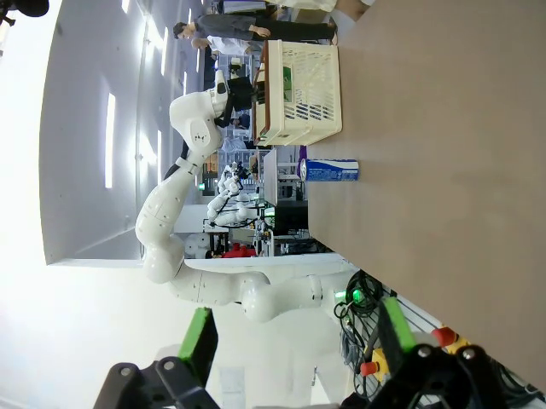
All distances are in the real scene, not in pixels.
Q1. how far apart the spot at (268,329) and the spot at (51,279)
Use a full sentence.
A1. Taking depth into account, the spot at (268,329) and the spot at (51,279) are 1.3 metres apart.

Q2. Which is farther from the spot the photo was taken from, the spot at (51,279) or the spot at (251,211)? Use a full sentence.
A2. Depth comparison of the spot at (51,279) and the spot at (251,211): the farther is the spot at (251,211).

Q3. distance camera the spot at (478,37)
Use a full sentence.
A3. Seen from the camera, the spot at (478,37) lies at a depth of 0.3 metres.

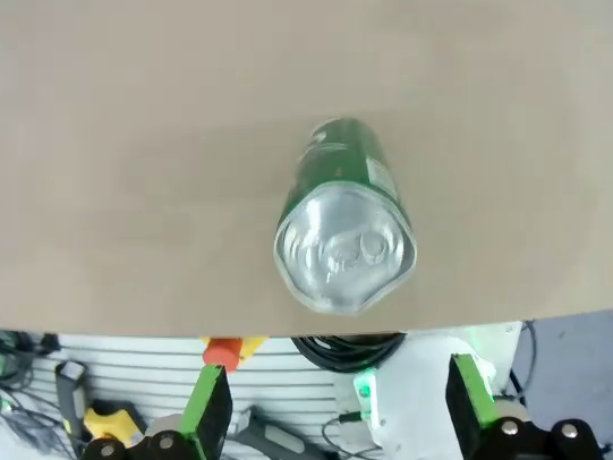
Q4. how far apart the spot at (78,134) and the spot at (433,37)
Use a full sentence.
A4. Taking depth into account, the spot at (78,134) and the spot at (433,37) are 0.3 metres apart.

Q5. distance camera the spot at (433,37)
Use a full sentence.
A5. Seen from the camera, the spot at (433,37) lies at a depth of 0.2 metres.

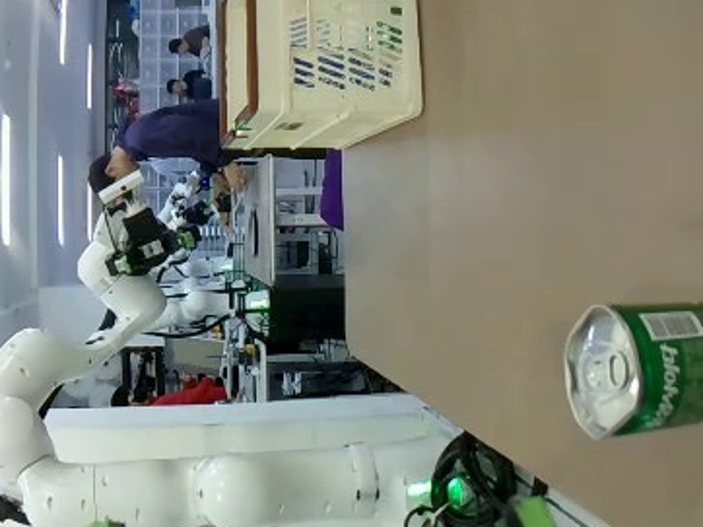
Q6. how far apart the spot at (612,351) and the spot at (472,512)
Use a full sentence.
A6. Taking depth into account, the spot at (612,351) and the spot at (472,512) are 0.7 metres apart.

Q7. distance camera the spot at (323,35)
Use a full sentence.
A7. Seen from the camera, the spot at (323,35) lies at a depth of 0.8 metres.

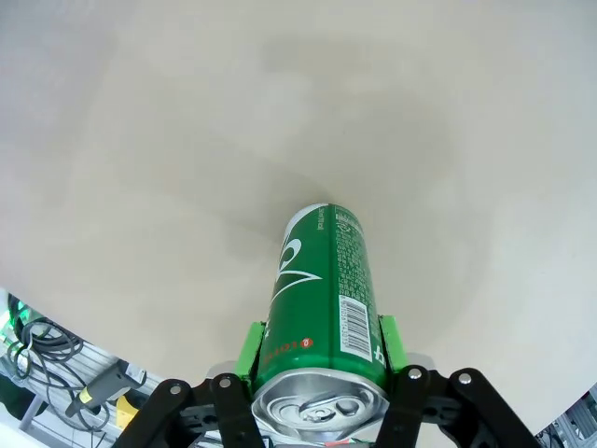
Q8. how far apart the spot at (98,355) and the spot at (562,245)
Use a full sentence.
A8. Taking depth into account, the spot at (98,355) and the spot at (562,245) are 0.6 metres apart.

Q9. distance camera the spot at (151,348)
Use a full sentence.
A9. Seen from the camera, the spot at (151,348) lies at a depth of 0.3 metres.

